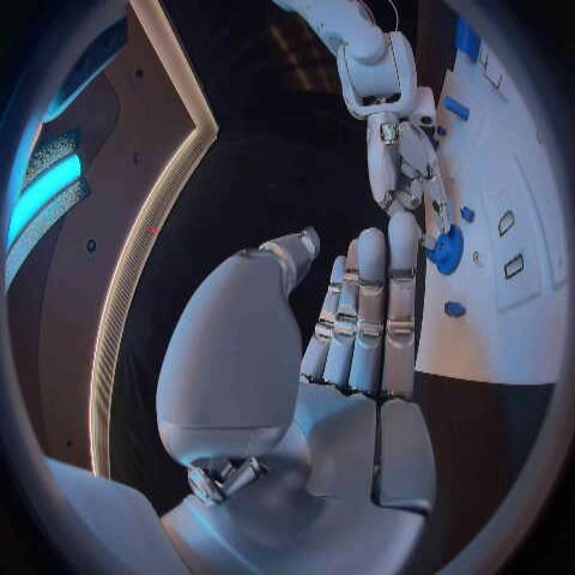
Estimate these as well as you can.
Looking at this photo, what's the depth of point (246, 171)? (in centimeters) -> Close to 100.5 cm.
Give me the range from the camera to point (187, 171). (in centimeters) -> The camera is 103.0 cm from point (187, 171).
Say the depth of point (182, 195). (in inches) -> Somewhere near 38.5 in.
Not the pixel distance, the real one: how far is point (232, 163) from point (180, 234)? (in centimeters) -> That's roughly 57.8 cm.
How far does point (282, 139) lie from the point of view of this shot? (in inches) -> The camera is 42.0 in from point (282, 139).
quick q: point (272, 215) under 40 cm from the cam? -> Nope
